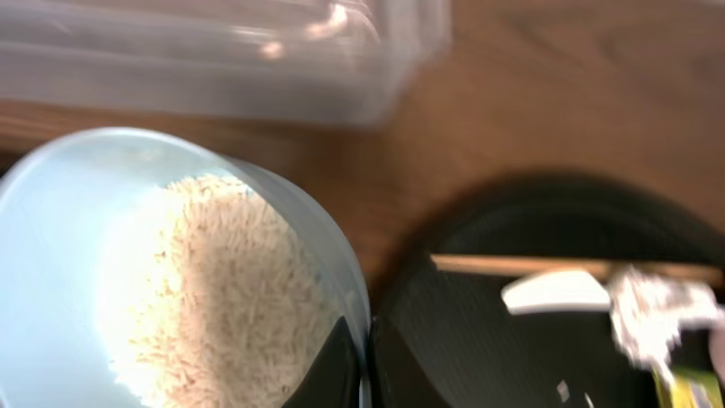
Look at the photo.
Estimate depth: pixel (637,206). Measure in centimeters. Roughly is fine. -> 29
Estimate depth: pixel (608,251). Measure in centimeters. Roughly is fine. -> 29
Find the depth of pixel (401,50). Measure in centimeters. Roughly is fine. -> 31
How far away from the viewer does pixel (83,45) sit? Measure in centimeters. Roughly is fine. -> 26
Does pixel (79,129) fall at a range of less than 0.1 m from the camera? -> No.
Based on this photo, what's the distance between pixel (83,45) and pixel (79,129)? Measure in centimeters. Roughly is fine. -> 6
